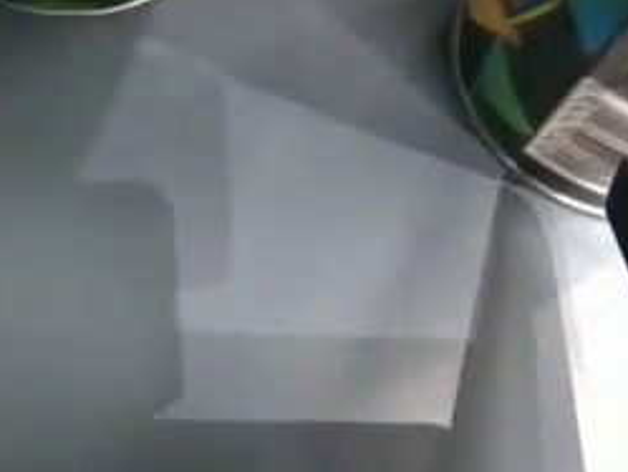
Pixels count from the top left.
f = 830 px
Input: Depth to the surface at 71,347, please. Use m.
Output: That's 0.15 m.
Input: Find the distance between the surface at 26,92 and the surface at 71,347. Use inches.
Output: Looks like 2 in.
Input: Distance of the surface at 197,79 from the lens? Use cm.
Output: It's about 16 cm away.
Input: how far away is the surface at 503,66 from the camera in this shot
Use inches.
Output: 5 in, roughly.
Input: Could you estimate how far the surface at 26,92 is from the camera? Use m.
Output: The surface at 26,92 sits about 0.16 m away.
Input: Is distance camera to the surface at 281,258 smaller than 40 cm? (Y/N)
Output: Y
